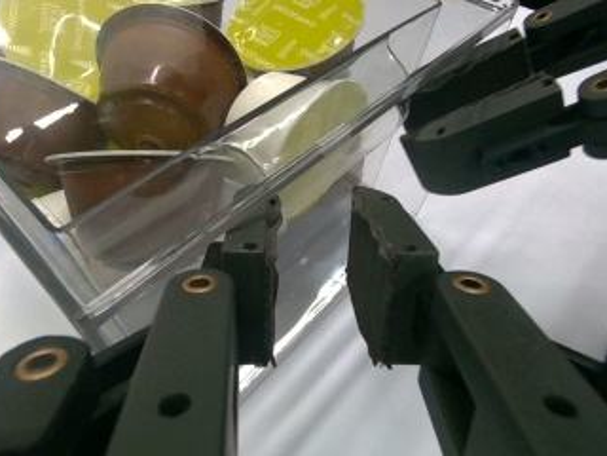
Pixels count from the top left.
farther from camera (the spot at pixel x=492, y=257 vs the spot at pixel x=431, y=82) = The spot at pixel x=492, y=257.
depth at the spot at pixel x=524, y=37 = 129 millimetres.
the spot at pixel x=308, y=63 observed depth = 143 millimetres.
camera range to the spot at pixel x=283, y=329 = 177 millimetres.
